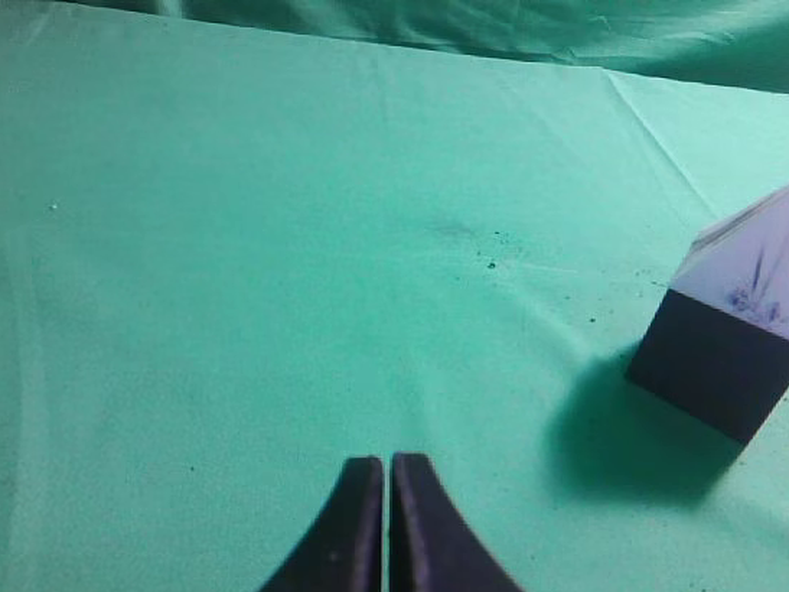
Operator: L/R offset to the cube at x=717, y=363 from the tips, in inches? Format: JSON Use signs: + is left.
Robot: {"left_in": -5.9}
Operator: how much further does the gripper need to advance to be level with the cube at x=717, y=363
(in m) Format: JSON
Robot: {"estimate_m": 0.194}
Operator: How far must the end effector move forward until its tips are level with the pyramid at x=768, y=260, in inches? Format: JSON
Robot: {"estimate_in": 7.9}
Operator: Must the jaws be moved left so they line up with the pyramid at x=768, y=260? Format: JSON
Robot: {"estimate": false}
